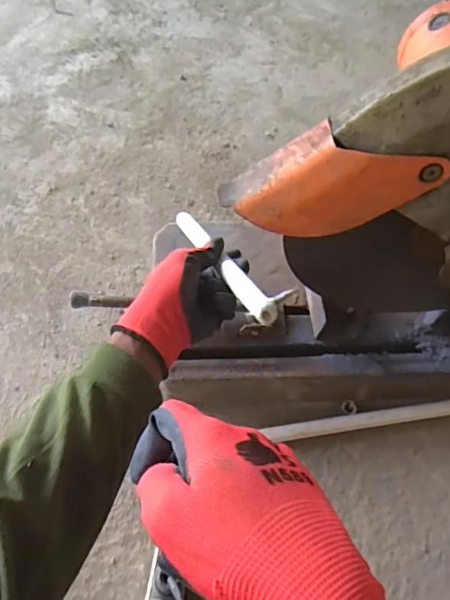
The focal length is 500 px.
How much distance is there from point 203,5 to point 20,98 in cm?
50.9

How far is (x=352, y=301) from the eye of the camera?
2.300 feet

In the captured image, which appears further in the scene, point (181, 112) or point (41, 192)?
point (181, 112)

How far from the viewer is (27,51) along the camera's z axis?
112.3 centimetres

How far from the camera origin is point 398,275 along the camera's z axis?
2.265ft

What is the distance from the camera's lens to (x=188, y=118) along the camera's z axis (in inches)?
40.26

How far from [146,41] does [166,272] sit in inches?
34.40

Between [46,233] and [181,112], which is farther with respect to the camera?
[181,112]

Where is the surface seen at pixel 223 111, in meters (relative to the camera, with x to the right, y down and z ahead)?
(-0.004, -0.390, 1.034)

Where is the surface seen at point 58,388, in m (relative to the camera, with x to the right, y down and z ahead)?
(-0.134, 0.072, 0.401)

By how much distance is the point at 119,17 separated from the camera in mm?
1182

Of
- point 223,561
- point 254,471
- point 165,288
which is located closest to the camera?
point 223,561

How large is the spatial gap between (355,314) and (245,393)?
193mm

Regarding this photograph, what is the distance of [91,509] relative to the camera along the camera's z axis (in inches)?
13.81

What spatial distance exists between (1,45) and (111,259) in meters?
0.662

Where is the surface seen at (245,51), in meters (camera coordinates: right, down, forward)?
(0.046, -0.561, 1.132)

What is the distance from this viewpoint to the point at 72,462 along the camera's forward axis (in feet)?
1.137

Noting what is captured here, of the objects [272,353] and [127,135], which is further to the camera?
[127,135]

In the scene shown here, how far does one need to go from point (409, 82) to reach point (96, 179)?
0.728 meters

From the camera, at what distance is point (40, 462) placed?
336 millimetres

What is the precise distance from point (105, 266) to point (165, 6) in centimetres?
76.0

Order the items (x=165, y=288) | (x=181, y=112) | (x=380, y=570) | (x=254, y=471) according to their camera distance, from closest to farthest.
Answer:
1. (x=254, y=471)
2. (x=165, y=288)
3. (x=380, y=570)
4. (x=181, y=112)

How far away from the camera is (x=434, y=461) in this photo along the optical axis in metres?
0.684
